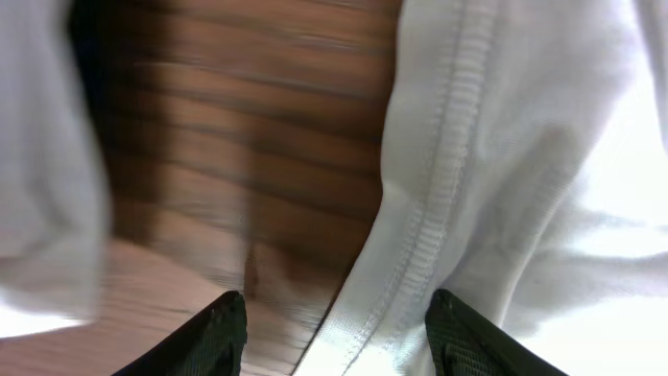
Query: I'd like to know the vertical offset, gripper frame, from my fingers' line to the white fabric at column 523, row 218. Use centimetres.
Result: up by 2.5
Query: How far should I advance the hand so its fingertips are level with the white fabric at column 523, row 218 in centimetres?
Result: 0.8
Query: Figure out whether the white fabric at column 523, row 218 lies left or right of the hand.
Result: right
